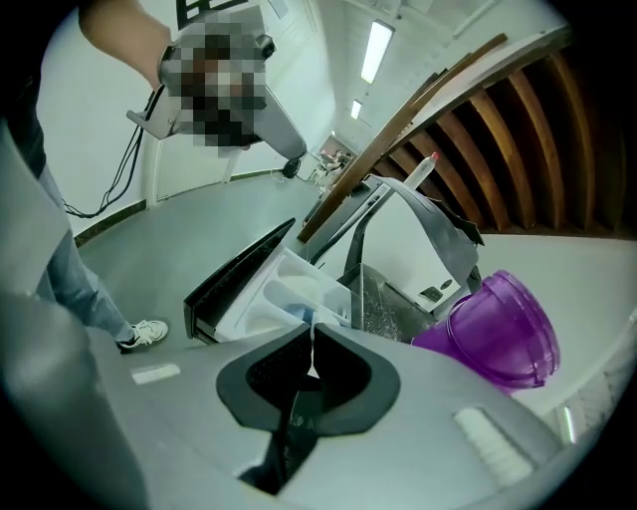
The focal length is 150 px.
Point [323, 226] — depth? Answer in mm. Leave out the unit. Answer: 909
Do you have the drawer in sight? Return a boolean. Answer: True
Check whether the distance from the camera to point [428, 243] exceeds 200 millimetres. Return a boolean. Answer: True
